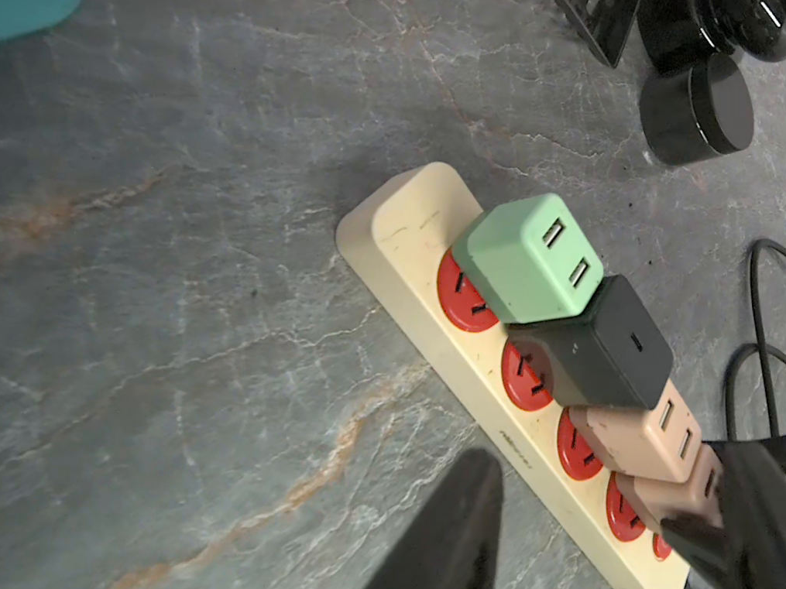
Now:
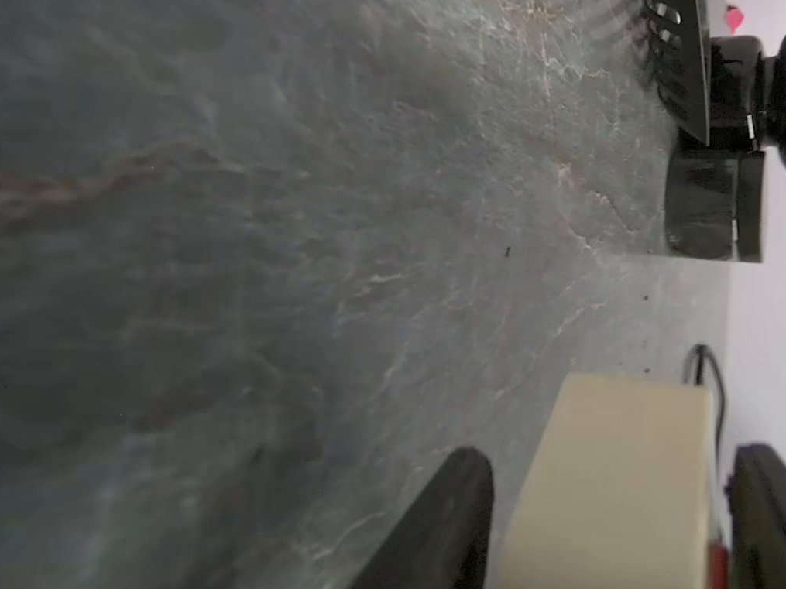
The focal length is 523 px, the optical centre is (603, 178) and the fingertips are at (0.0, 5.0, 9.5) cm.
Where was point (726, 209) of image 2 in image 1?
[689, 111]
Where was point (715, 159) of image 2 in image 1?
[683, 73]
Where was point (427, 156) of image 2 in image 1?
[329, 142]
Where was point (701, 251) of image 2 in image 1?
[685, 155]
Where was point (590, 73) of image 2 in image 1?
[490, 51]
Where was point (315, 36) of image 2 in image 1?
[231, 100]
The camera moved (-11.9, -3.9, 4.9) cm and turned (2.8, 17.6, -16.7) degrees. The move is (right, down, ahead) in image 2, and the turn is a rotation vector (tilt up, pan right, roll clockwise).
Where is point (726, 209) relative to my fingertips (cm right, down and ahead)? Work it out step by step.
In image 1: (689, 111)
Lens distortion: small
Without the rotation = (689, 111) rotated by (-2.8, -17.6, 16.7) degrees = (541, 141)
Shift in x = 541 - 726 = -185 px
Pixels from centre = 541 - 603 = -62 px
Depth = (focal length · move right - pixels from centre · move ahead) / shift = (523 · (-11.9) - (-62) · 4.9) / (-185) = (-6223.7 - (-303.8)) / (-185) = -5919.9 / (-185) = 32.0 cm
Right of the camera ≈ 7.6 cm
Down from the camera ≈ 1.7 cm
Offset = (right, down, depth) - fingertips = (7.6, 1.7, 32.0) - (0.0, 5.0, 9.5) = (7.6, -3.3, 22.5) cm
Between the fingers? no
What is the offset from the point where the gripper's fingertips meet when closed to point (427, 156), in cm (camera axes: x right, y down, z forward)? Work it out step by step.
In image 1: (329, 142)
Lens distortion: small
Without the rotation = (329, 142) rotated by (-2.8, -17.6, 16.7) degrees = (108, 39)
Shift in x = 108 - 427 = -319 px
Pixels from centre = 108 - 603 = -495 px
Depth = (focal length · move right - pixels from centre · move ahead) / shift = (523 · (-11.9) - (-495) · 4.9) / (-319) = (-6223.7 - (-2425.5)) / (-319) = -3798.2 / (-319) = 11.9 cm
Right of the camera = (x - centre x) · depth / focal length = (427 - 603) · 11.9 / 523 = -4.0 cm
Down from the camera = (y - centre y) · depth / focal length = (156 - 178) · 11.9 / 523 = -0.5 cm
Offset = (right, down, depth) - fingertips = (-4.0, -0.5, 11.9) - (0.0, 5.0, 9.5) = (-4.0, -5.5, 2.4) cm
Between the fingers? no
